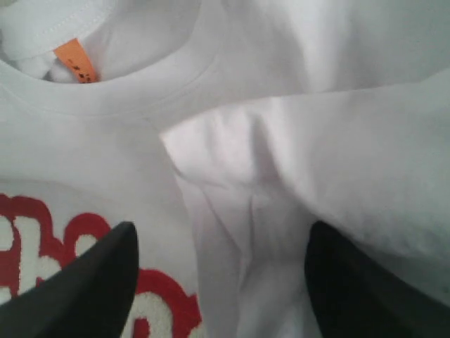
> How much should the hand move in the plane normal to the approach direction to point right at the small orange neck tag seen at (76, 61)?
7.8 centimeters to the left; 5.3 centimeters up
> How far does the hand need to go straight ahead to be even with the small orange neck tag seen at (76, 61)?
9.3 centimeters
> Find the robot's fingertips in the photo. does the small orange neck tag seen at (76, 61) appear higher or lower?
higher
